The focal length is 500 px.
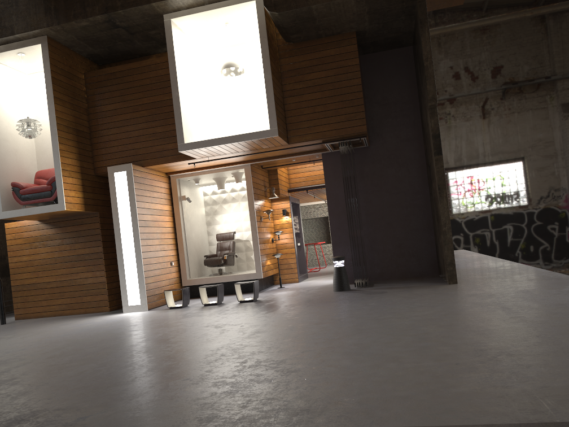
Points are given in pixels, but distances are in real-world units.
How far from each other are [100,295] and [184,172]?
3391 mm

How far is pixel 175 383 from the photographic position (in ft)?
13.5

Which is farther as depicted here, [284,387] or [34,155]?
[34,155]

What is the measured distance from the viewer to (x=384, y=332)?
5.26m

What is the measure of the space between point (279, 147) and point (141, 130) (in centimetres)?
308

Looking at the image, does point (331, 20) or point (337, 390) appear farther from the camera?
point (331, 20)

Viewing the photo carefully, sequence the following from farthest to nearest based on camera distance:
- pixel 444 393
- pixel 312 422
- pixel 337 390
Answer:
1. pixel 337 390
2. pixel 444 393
3. pixel 312 422

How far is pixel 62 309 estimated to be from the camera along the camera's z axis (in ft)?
36.9

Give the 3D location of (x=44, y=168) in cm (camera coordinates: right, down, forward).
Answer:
(-547, -102, 1150)

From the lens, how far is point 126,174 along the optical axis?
1048 centimetres

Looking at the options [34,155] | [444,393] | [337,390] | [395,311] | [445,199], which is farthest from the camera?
[34,155]

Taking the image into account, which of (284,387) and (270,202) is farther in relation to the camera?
(270,202)

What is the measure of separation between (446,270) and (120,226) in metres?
6.59

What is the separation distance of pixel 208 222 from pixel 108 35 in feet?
17.2

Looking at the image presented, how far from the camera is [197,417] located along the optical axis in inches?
125

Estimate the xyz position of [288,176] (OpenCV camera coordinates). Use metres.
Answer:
(0.12, -1.08, 14.74)

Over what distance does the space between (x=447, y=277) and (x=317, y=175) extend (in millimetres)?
6268

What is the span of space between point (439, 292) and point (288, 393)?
511 cm

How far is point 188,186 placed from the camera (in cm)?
1283

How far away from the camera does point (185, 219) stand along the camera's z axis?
12379mm

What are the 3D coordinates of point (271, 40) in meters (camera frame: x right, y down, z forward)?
(-0.25, -3.36, 9.92)

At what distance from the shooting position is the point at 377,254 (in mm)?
11184

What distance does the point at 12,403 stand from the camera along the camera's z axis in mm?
4043
